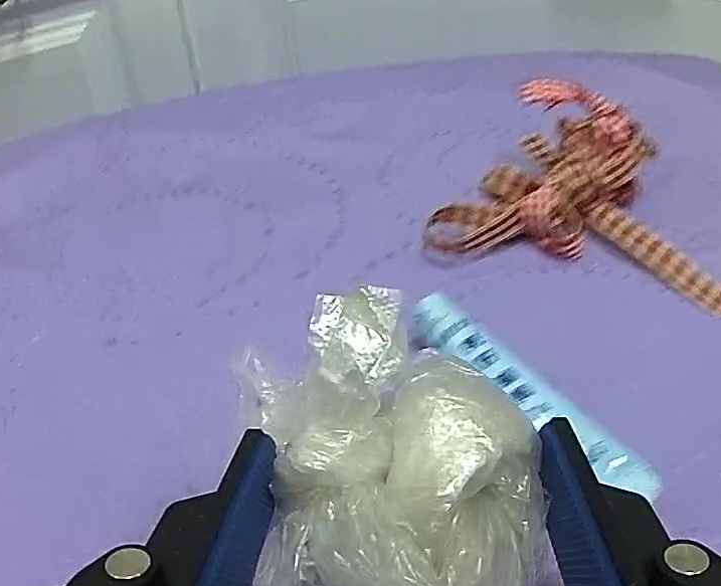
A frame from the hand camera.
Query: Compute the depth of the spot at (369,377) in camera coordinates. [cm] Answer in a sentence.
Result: The z-distance from the camera to the spot at (369,377) is 10.6 cm.
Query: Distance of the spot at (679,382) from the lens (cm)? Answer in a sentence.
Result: Along the camera's viewing axis, the spot at (679,382) is 17.2 cm out.
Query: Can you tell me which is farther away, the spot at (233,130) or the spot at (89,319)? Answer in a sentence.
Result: For the spot at (233,130) versus the spot at (89,319), the deeper object is the spot at (233,130).
